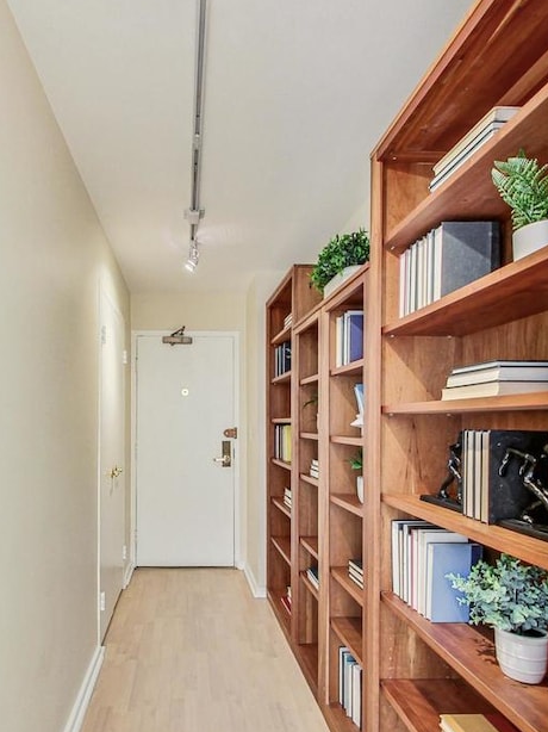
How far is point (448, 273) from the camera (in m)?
1.440
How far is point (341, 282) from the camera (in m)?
2.258
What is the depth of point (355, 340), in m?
2.168
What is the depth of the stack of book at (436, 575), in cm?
151.4
